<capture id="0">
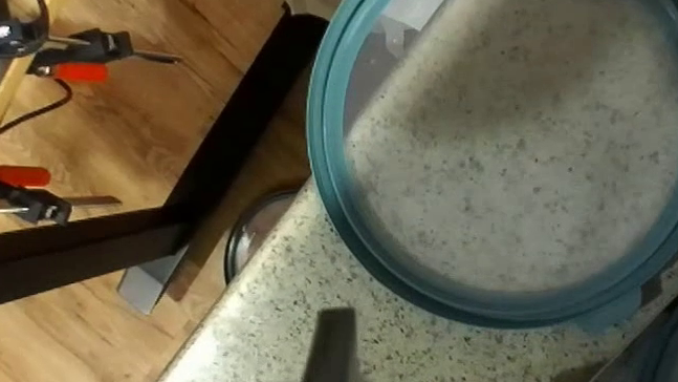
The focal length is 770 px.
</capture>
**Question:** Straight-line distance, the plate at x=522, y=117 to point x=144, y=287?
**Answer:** 1.12 m

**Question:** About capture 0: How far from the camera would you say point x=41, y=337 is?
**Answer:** 1.65 m

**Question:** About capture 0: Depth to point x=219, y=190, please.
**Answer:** 1.45 m

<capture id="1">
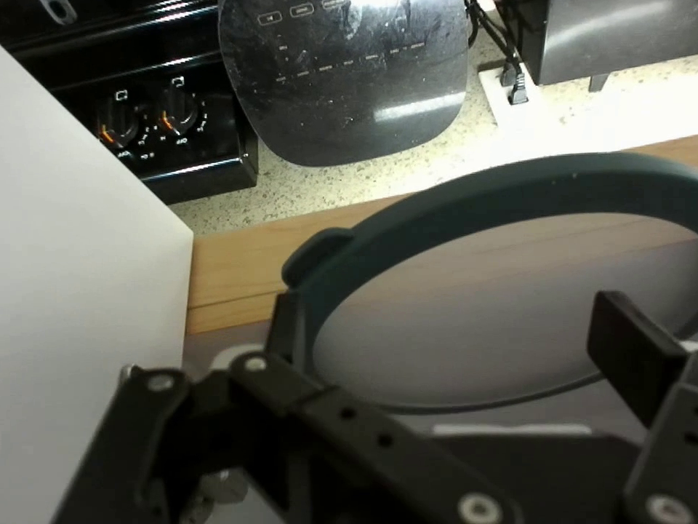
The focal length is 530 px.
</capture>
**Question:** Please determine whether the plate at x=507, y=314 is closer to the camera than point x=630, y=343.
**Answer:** no

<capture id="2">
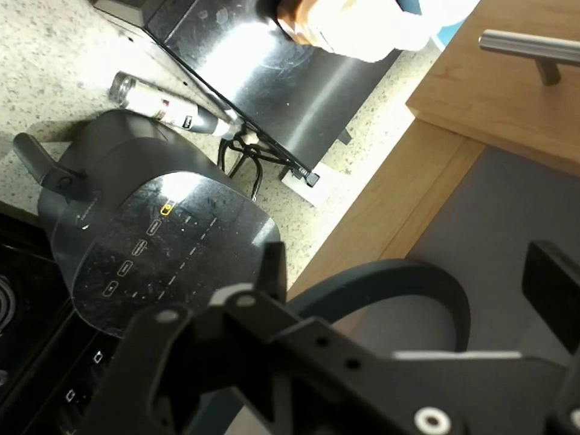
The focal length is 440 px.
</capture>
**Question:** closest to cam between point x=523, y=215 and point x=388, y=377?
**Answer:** point x=388, y=377

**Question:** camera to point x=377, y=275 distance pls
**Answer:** 0.26 m

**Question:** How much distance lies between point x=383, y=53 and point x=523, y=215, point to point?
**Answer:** 0.22 m

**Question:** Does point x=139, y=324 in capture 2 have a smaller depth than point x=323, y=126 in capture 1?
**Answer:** yes

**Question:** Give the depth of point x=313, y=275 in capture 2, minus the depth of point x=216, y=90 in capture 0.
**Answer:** -1.17 m

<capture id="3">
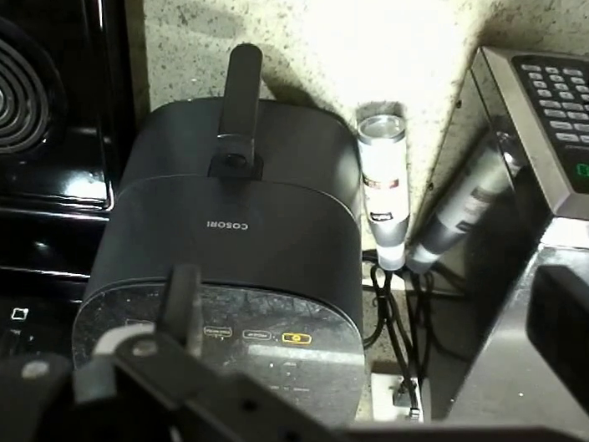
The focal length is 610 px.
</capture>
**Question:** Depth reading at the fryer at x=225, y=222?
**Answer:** 0.52 m

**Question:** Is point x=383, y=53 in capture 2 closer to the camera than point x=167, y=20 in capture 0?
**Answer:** yes

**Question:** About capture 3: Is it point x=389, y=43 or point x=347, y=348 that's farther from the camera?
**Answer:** point x=389, y=43

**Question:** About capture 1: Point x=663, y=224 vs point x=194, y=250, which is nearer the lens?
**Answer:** point x=663, y=224

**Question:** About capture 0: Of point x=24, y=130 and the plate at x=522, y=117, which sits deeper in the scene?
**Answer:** point x=24, y=130

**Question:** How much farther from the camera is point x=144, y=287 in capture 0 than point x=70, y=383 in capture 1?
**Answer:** 1.28 m

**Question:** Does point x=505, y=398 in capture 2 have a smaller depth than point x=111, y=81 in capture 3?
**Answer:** yes

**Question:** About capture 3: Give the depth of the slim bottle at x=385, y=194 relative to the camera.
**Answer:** 0.71 m

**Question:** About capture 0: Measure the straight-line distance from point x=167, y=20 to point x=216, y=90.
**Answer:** 0.16 m

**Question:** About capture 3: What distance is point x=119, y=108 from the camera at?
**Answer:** 0.65 m

